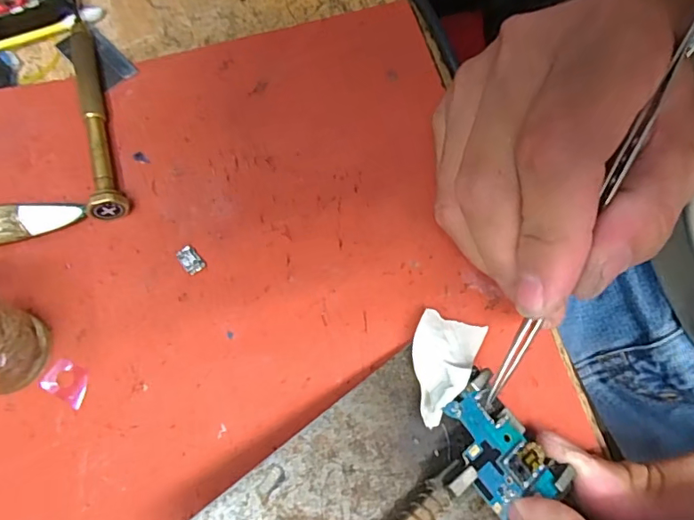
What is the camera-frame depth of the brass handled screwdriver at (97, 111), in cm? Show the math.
Edge pixels: (73, 28), (117, 218)
Actual span across the line of sight: about 7.8 cm
Apparent span = sqrt((117 - 73)^2 + (218 - 28)^2) = 195 px
Focal length: about 500 px
Depth = focal length * actual span / apparent span = 500 * 7.8 / 195 = 20.0 cm
